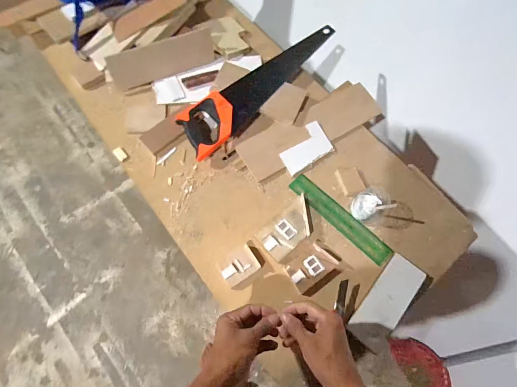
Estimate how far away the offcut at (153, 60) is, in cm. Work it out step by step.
Edge pixels: (110, 75), (212, 40)
Real size ≈ 26.6 cm
Size in pixels = √((212 − 110)² + (75 − 40)²) = 108 px
Focal length ≈ 310 px
Distance from the camera = focal length × real size / size in pixels = 310 × 26.6 / 108 = 76.4 cm
